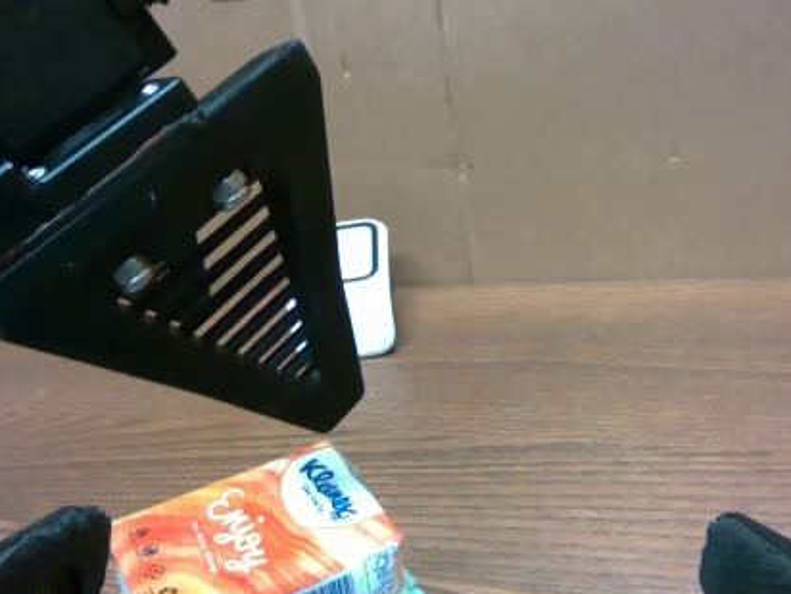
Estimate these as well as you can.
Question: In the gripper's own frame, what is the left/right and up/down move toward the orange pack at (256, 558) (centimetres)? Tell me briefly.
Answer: That's 4.3 centimetres left and 6.5 centimetres down.

